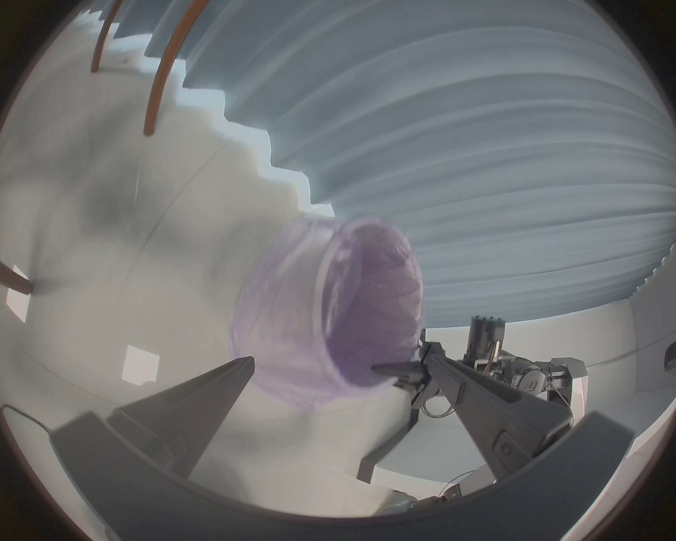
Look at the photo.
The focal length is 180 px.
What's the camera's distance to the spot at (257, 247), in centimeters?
~49.4 centimeters.
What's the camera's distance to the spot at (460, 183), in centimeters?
~49.0 centimeters.
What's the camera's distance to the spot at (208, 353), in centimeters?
~34.4 centimeters.
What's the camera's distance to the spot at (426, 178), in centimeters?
~51.4 centimeters.
